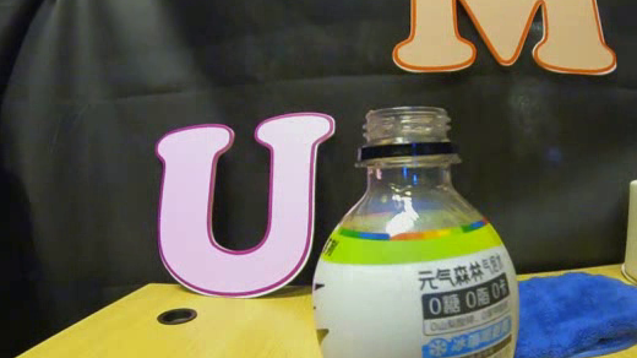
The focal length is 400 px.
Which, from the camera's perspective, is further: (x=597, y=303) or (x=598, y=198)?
(x=598, y=198)

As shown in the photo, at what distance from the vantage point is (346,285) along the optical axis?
0.300 feet

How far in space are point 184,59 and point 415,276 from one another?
1.967ft

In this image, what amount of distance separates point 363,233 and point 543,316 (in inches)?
12.06

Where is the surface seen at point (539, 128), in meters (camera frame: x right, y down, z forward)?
(0.304, -0.090, 0.482)

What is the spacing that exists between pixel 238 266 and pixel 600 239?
54.9cm

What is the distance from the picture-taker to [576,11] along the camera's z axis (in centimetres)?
45.7

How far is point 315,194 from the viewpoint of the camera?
21.68 inches

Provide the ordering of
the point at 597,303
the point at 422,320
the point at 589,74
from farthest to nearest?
the point at 589,74 > the point at 597,303 > the point at 422,320

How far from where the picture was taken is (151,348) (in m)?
0.37

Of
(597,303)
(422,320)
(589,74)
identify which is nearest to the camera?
(422,320)

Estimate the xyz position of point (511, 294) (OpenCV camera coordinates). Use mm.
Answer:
(50, 34, 89)

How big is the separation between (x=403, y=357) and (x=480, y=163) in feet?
1.54

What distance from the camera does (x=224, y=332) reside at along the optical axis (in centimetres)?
41.1

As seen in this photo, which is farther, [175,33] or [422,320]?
[175,33]

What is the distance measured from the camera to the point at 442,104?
1.661 feet

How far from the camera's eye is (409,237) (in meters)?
0.09

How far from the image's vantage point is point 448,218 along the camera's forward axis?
9.4cm

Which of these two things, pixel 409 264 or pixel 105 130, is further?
pixel 105 130

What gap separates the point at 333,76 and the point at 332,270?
0.48 meters

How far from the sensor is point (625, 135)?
457mm

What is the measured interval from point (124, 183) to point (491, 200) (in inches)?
22.55

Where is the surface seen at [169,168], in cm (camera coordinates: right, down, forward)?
(-23.4, -2.3, 58.2)
